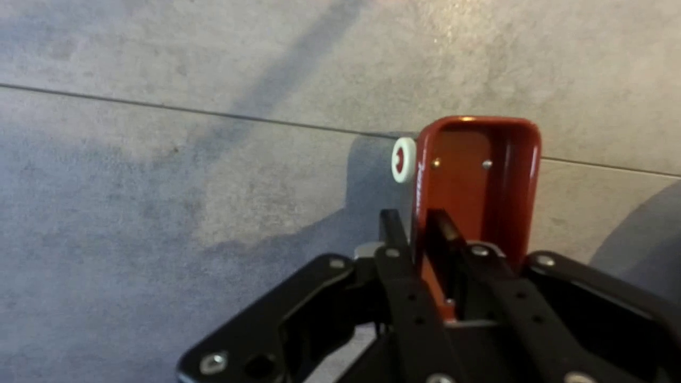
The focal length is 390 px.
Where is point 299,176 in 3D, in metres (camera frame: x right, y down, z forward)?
(-0.022, -0.008, 0.193)

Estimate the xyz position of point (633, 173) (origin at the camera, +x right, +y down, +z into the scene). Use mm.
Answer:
(170, -12, 229)

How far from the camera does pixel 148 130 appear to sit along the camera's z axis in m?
0.17

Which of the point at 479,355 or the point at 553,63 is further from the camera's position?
the point at 553,63

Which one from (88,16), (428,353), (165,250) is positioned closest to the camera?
(428,353)

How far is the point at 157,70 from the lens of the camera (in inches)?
6.65

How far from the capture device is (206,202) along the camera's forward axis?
18.8 cm

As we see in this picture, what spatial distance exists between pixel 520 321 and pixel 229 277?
0.490ft

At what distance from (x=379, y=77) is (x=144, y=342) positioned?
0.18 meters

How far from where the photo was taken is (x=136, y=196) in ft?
0.59

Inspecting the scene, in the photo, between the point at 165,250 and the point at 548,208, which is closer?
the point at 165,250

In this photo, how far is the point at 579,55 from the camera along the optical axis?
0.20 meters

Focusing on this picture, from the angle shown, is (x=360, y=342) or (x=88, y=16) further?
(x=360, y=342)

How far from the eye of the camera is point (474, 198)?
183mm

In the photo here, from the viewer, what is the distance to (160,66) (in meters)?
0.17

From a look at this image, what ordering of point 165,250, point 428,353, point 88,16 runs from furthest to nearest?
point 165,250
point 88,16
point 428,353

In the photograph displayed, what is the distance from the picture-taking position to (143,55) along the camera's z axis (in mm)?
166

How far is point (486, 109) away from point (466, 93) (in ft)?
0.05

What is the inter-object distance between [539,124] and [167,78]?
18.7 centimetres

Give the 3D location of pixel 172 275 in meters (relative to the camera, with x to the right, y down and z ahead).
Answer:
(-0.085, 0.041, 0.193)

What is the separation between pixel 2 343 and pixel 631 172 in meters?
0.34

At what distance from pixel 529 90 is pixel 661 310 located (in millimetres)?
136

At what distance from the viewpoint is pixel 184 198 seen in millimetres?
185
